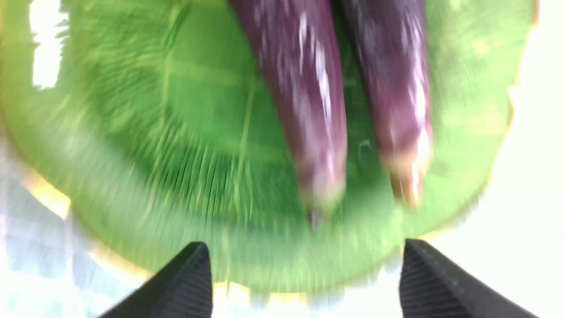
Q: I'm trying to tell which is farther from the camera, the point at x=166, y=221 or the point at x=362, y=74.
A) the point at x=166, y=221
B) the point at x=362, y=74
A: A
Q: What's the length of the vector from the point at x=213, y=122 to the point at x=21, y=304?
A) 10.6 cm
B) 6.4 cm
C) 17.4 cm
D) 3.9 cm
A: C
Q: Say whether the point at x=21, y=304 sits closer to the lens than the point at x=520, y=131 does.
A) No
B) Yes
A: A
Q: How far into the scene is the point at x=38, y=200, counting from the camera?
A) 23.9 cm
B) 41.9 cm
A: A
Q: Estimate the distance from the camera to the point at x=119, y=51.
A) 15.3 cm
B) 21.8 cm
A: B
Q: The point at x=119, y=51 is how far from the point at x=520, y=131?
A) 22.0 cm
B) 14.8 cm
C) 32.8 cm
A: A
Q: Using depth, how far is the point at x=166, y=221 from the point at x=38, y=200?
A) 7.7 cm
B) 16.1 cm
A: A
